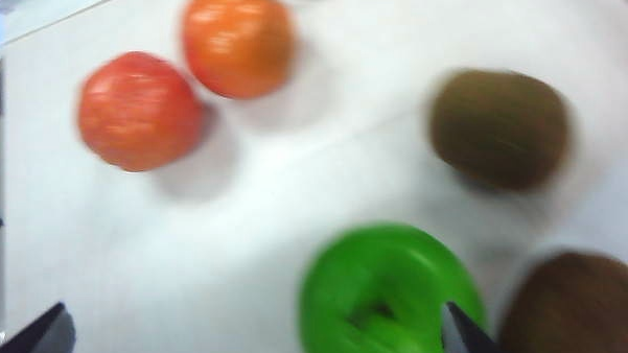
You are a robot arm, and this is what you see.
Given the fingertips' 30 cm straight-line range, does the orange fruit near [238, 42] lie out of range? Return JSON.
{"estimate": false}
in the image, relative to the orange fruit near [238, 42], is the apple left or right? Return JSON.
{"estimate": "right"}
Keeping the orange fruit near [238, 42] where it is, which way must the kiwi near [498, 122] be moved to reach it, right or left? Return JSON.
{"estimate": "left"}
On the screen, to get to the kiwi, which vertical direction does the orange fruit near [238, 42] need to take? Return JSON.
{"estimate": "down"}
